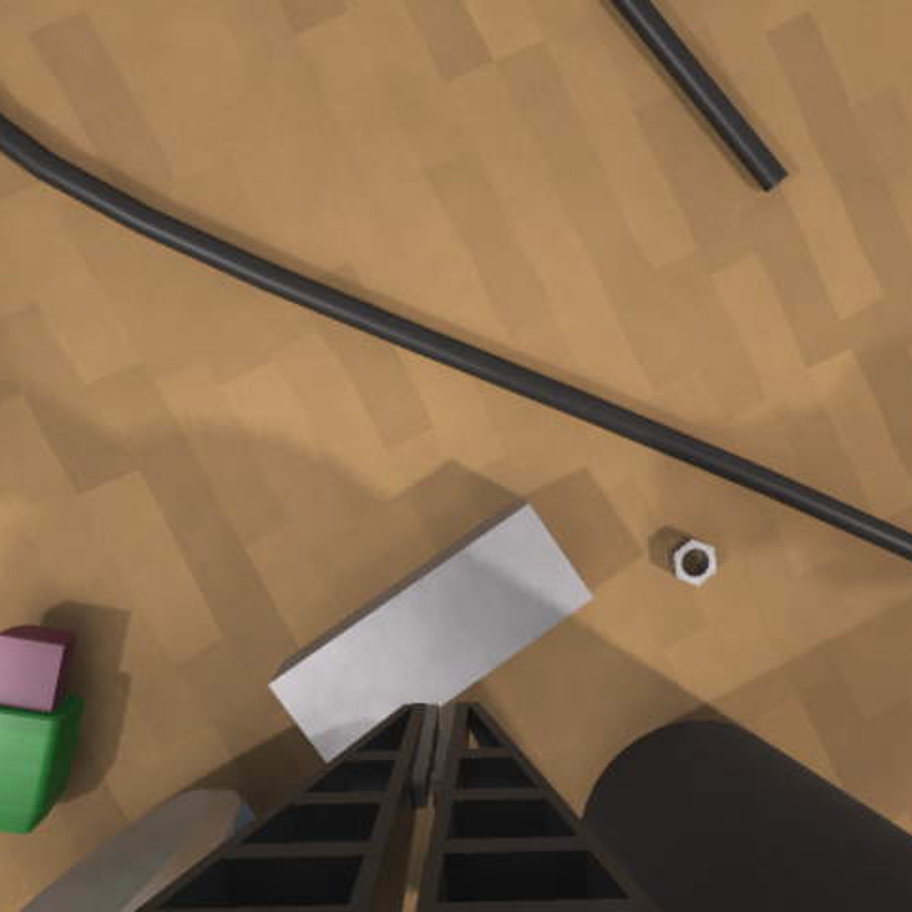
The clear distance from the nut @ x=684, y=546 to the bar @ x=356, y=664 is 0.022 m.
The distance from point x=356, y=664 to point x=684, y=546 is 0.078 m.
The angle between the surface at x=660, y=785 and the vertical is 7 degrees.
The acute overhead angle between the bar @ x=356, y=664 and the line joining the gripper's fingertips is 33 degrees.
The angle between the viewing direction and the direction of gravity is 3 degrees.
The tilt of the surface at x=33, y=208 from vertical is 90 degrees.
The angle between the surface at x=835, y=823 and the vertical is 7 degrees.
